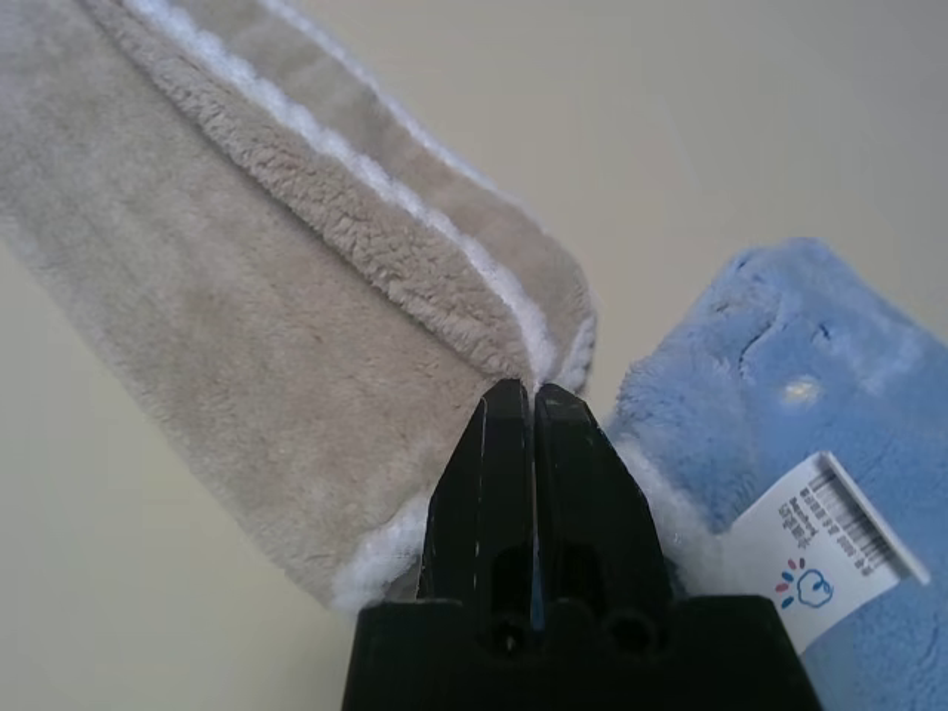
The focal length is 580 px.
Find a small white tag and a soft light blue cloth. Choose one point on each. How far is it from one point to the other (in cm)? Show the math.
Small white tag: pixel (810, 548), depth: about 11.1 cm
Soft light blue cloth: pixel (788, 363), depth: about 14.2 cm
Difference across the image: about 3.8 cm
Depth difference = 14.2 - 11.1 = 3.1 cm
Straight-line distance = sqrt(difference across the image^2 + depth difference^2) = sqrt(3.8^2 + 3.1^2) = 4.9 cm
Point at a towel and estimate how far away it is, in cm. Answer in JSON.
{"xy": [307, 289], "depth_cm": 15.9}
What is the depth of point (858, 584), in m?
0.111
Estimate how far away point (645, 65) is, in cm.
28.4
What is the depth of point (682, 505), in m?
0.114
